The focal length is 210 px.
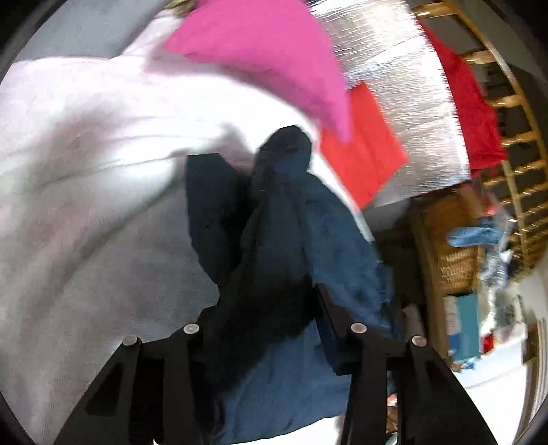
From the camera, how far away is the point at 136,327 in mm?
113

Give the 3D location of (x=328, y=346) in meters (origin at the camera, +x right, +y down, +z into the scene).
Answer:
(0.023, 0.048, 0.078)

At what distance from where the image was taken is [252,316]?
0.10 m

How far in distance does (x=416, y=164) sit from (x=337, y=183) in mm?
506

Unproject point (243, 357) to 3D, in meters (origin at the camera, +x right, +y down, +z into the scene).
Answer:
(-0.014, 0.055, 0.081)

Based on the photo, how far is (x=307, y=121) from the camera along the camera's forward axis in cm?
38.4

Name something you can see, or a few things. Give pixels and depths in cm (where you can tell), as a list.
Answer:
- blue cloth (476,236)
- red garment (469,113)
- pale pink bedspread (86,212)
- wicker basket (459,267)
- wooden ladder-like rack (526,137)
- dark navy garment (281,246): 12.5 cm

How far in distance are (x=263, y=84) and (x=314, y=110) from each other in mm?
105

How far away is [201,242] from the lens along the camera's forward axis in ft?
0.51

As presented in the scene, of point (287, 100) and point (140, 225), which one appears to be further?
point (287, 100)

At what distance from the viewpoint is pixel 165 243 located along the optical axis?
0.503ft

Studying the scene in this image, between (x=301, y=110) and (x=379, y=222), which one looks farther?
(x=379, y=222)

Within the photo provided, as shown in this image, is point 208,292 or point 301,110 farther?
point 301,110

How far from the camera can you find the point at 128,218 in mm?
131

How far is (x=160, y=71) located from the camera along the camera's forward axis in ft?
0.62

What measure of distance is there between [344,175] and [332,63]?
0.41 m

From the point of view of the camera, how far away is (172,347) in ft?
0.20

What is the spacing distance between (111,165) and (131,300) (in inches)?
4.25
